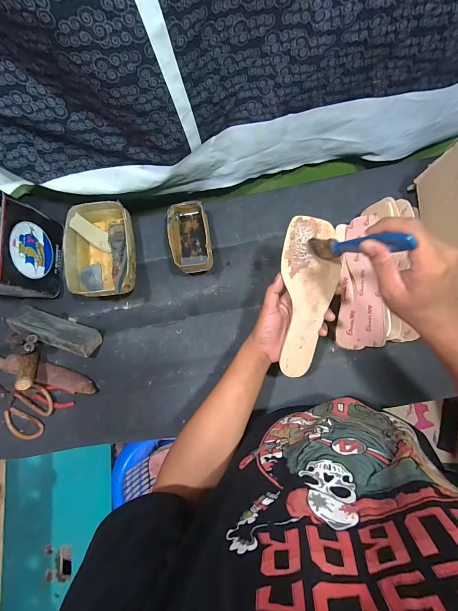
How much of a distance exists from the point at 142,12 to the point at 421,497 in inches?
24.60

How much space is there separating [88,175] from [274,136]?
1.550 feet

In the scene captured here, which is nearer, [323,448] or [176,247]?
[323,448]

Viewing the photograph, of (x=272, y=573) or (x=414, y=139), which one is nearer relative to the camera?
(x=272, y=573)

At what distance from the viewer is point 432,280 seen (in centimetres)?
27.5

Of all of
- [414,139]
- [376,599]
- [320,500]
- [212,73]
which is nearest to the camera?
[376,599]

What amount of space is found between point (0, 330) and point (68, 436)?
28.4 centimetres

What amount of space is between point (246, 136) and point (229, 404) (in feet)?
2.08

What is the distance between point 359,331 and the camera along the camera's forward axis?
54.7cm

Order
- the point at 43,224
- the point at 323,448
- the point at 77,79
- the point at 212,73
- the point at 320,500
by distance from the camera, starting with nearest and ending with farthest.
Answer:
the point at 320,500
the point at 323,448
the point at 77,79
the point at 212,73
the point at 43,224

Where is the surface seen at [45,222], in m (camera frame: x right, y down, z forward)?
(-0.367, -0.167, 0.586)

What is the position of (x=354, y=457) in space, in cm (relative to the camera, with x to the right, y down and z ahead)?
(13.1, 15.9, 30.5)

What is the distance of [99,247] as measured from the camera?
24.06 inches

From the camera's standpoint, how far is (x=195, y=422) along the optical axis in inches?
16.57

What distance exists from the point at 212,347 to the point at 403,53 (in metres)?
0.67

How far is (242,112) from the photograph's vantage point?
646 mm

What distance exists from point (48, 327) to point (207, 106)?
55.0cm

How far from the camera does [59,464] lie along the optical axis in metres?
0.87

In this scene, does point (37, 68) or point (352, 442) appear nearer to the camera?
point (352, 442)

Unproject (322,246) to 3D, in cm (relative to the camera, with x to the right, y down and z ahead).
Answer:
(12.4, -7.9, 38.8)

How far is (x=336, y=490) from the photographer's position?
0.881 feet

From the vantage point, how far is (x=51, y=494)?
858mm

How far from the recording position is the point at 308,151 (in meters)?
0.83
